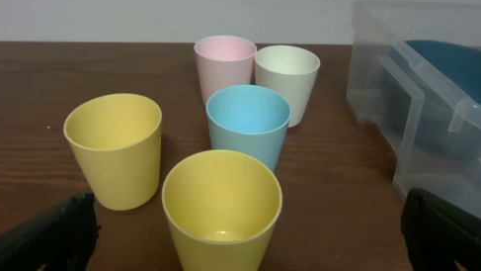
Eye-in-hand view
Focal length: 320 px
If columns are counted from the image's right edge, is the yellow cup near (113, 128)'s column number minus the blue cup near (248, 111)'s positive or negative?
Positive
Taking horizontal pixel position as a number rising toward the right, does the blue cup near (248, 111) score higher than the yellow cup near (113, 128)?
Yes
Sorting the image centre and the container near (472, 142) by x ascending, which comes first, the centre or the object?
The centre
